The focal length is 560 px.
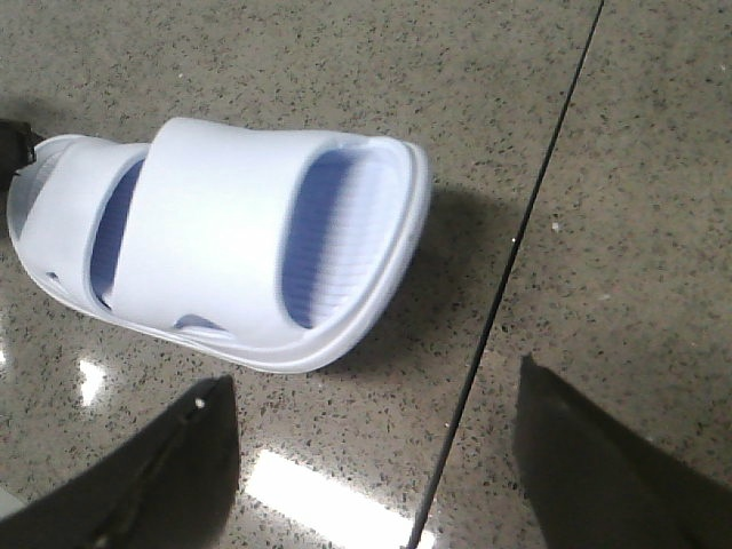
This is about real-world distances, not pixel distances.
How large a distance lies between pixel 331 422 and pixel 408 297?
7.1cm

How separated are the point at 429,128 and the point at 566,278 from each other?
0.113 metres

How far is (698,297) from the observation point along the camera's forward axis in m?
0.240

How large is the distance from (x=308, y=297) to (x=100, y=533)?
15.2 cm

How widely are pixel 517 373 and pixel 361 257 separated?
94mm

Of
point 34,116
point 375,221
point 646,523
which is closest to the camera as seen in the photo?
point 646,523

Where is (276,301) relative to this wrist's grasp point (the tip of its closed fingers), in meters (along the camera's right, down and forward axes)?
(-0.035, -0.017, 0.090)

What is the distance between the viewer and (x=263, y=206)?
21.2cm

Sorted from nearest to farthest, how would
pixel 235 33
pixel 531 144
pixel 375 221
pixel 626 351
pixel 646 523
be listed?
pixel 646 523
pixel 375 221
pixel 626 351
pixel 531 144
pixel 235 33

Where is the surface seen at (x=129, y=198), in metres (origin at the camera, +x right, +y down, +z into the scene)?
(-0.115, -0.031, 0.279)

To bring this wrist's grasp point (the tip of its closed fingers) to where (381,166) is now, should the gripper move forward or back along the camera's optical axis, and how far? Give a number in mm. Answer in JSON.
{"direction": "forward", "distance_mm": 102}

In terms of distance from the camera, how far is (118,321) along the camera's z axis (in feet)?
0.926

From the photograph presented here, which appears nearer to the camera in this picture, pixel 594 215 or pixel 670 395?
pixel 670 395

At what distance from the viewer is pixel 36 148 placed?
1.189 ft

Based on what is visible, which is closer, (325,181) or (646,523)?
(646,523)

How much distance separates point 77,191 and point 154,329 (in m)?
0.083

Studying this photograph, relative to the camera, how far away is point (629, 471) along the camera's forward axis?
0.246 feet

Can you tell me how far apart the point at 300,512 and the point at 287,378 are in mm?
62

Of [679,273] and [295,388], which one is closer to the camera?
[679,273]

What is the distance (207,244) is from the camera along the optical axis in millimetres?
219

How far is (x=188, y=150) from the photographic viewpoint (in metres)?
0.232

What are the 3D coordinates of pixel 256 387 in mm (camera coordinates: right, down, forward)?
(-54, 64, 288)

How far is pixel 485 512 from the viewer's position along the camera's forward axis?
235mm

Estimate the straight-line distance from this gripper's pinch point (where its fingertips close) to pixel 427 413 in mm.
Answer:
148

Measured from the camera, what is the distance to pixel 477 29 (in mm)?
329

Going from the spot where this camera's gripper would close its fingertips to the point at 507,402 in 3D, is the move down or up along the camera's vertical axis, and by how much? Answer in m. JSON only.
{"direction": "down", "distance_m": 0.030}

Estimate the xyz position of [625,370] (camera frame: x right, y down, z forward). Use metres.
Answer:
(0.110, 0.046, 0.239)
